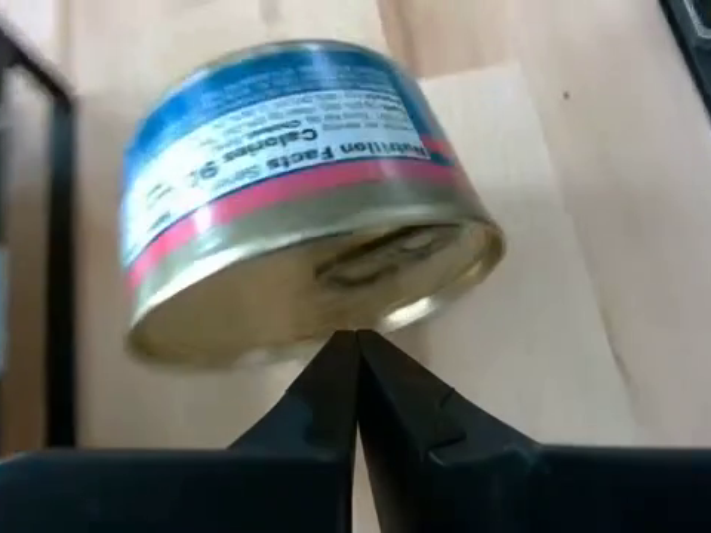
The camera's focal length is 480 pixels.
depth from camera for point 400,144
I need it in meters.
I'd say 0.088 meters.

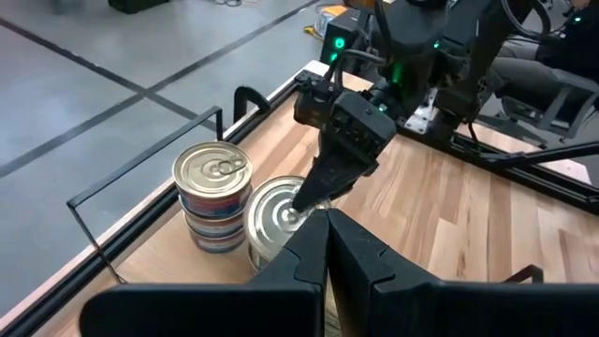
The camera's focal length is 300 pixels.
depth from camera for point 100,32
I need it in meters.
I'd say 2.724 meters.

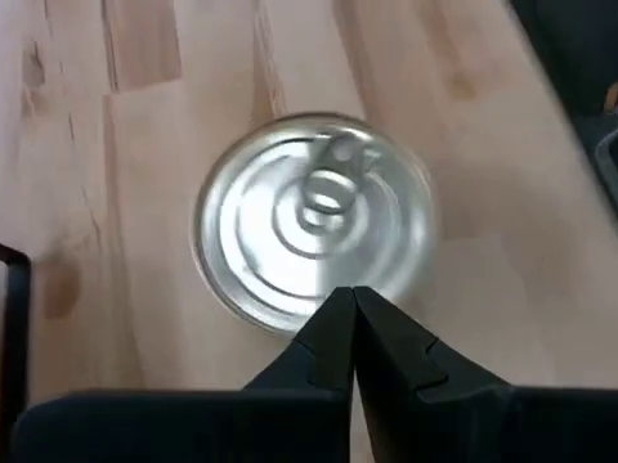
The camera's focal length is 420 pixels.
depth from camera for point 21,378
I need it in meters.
I'd say 0.174 meters.

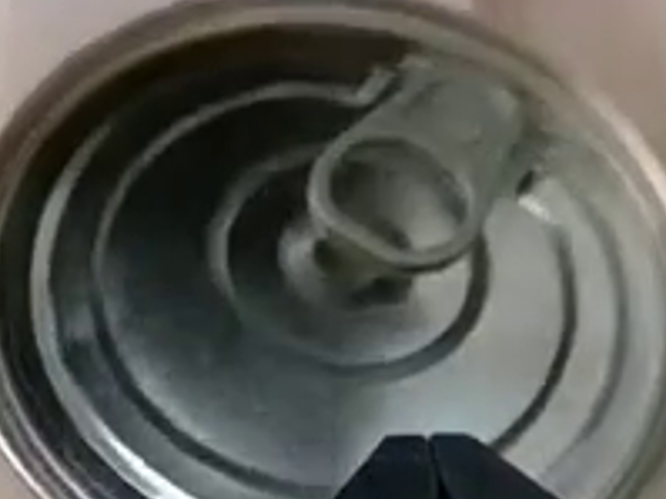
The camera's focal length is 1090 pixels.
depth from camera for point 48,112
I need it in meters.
I'd say 0.131 meters.

